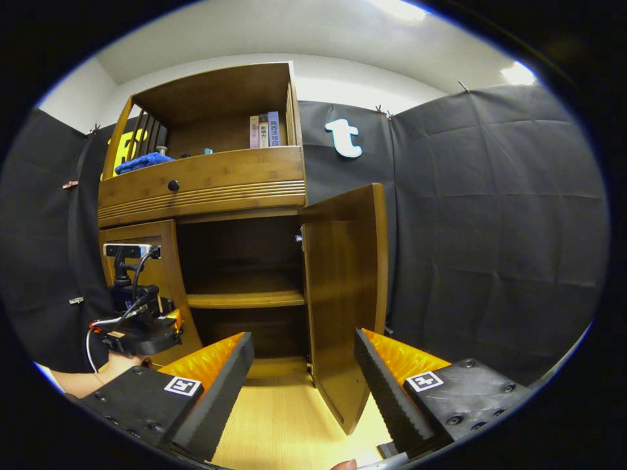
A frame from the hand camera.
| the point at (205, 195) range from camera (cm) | 38.8 |
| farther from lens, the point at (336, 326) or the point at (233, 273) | point at (233, 273) |
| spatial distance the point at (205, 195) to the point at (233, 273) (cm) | 43.4 |
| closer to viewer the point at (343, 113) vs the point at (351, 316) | point at (351, 316) |
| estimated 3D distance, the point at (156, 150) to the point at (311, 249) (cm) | 79.9 |
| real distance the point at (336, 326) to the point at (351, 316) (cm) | 6.8 |
